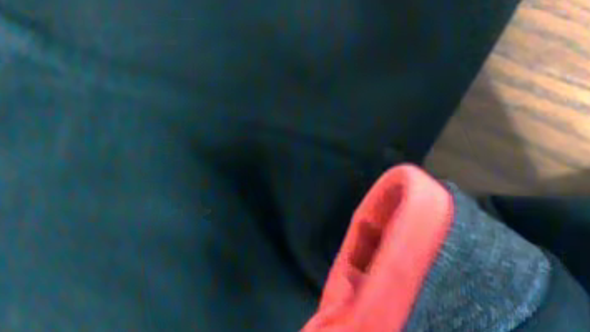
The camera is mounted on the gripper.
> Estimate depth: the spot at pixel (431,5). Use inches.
Approximately 6.4 inches.
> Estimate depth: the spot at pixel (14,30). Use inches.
Approximately 5.8 inches.
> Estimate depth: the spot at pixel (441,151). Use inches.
Approximately 7.9 inches.
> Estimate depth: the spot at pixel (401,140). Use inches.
Approximately 6.2 inches.
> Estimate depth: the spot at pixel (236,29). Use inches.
Approximately 6.1 inches.
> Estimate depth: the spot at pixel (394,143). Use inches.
Approximately 6.1 inches.
